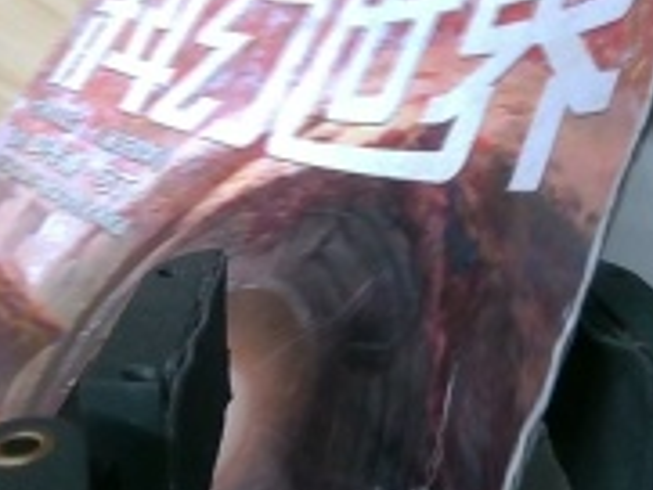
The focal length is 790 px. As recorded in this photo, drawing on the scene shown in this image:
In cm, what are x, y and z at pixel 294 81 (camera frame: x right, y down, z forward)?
(-0.7, -3.6, 17.3)

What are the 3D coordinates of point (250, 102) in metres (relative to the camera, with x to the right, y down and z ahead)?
(-0.017, -0.032, 0.176)

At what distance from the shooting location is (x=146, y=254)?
16.9cm

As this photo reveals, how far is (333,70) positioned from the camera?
0.548 ft

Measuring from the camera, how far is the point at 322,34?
0.175 m

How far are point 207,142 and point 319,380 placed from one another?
0.254 ft

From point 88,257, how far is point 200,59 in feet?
0.181

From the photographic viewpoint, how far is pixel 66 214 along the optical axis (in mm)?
185

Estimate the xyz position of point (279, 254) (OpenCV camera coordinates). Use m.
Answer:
(-0.009, 0.002, 0.143)

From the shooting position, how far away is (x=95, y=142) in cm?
19.3

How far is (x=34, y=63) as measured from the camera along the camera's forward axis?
0.738 ft

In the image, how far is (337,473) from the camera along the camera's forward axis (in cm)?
10.6

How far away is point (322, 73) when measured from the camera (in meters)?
0.169

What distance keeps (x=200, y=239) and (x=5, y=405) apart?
0.188 ft

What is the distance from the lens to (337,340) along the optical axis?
0.393 ft

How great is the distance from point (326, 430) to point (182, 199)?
7.7 centimetres
